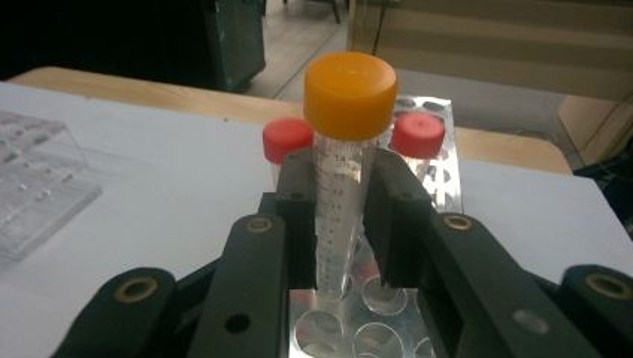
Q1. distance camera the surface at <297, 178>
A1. 8.3 cm.

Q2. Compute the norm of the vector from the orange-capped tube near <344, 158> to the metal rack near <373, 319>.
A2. 9.1 cm.

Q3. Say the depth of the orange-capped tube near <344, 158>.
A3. 7.0 cm.

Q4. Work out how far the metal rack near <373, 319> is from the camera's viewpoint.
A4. 13.3 cm.

